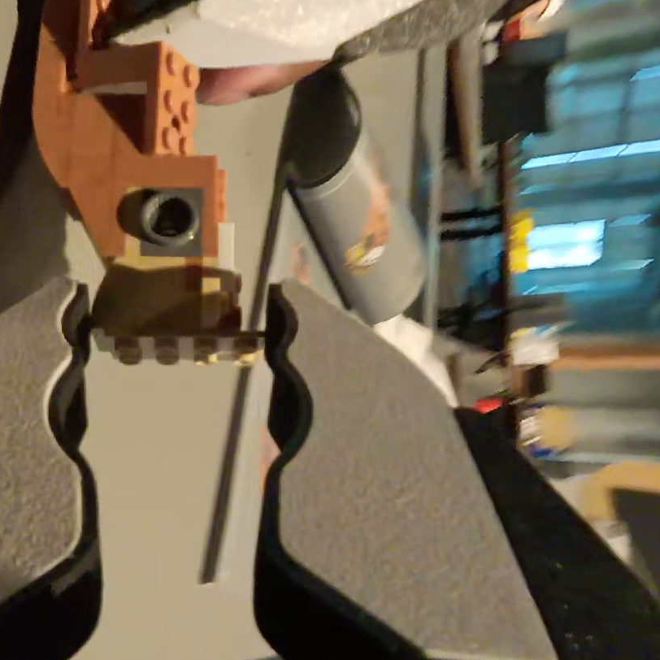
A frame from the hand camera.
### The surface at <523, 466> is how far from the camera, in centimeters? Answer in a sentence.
Measured from the camera, the surface at <523, 466> is 9.2 cm away.

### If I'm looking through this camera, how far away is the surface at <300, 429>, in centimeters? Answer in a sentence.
From where the picture was taken, the surface at <300, 429> is about 9.1 cm away.

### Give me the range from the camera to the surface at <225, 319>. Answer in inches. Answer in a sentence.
From where the picture was taken, the surface at <225, 319> is about 5.0 in away.

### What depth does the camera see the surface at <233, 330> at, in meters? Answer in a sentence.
The surface at <233, 330> sits 0.129 m from the camera.

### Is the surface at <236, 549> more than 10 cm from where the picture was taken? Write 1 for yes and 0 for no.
1

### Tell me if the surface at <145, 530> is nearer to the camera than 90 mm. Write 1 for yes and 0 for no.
0

